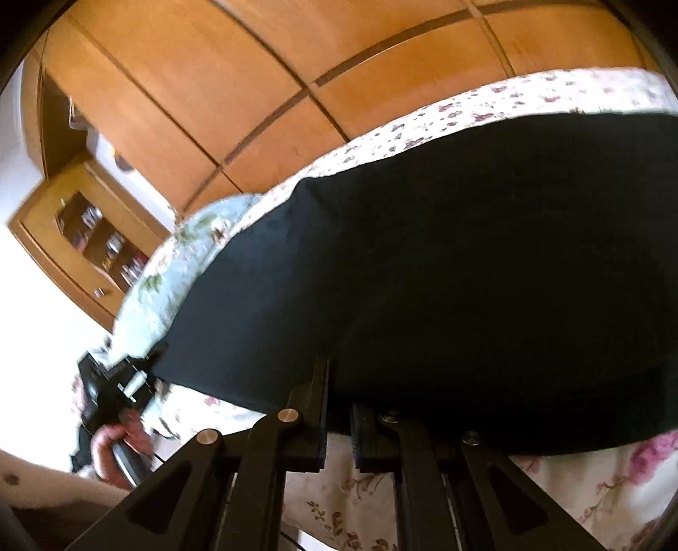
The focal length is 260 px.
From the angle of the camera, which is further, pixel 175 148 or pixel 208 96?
pixel 175 148

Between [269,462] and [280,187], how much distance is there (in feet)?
1.914

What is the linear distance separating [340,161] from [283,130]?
0.244m

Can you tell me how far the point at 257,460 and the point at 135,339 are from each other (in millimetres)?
594

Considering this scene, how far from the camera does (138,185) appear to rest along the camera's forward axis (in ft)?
5.261

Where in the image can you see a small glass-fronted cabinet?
(85, 238)

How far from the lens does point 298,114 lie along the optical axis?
482mm

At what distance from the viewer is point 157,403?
30.0 cm

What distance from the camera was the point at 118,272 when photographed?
7.533 feet

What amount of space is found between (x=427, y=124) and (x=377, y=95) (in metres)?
0.199

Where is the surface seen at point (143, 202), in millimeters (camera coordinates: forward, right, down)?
(1767, -1760, -836)

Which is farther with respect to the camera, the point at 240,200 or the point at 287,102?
the point at 240,200

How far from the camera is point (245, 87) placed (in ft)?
1.431

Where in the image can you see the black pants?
(445, 262)

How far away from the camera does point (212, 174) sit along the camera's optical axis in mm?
690

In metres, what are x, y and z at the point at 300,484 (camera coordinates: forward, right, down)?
(0.104, -0.019, 0.095)

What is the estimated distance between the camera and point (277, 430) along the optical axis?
6.6 cm

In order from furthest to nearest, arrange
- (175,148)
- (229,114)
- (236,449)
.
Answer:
(175,148)
(229,114)
(236,449)

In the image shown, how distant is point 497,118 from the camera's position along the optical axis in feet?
0.640
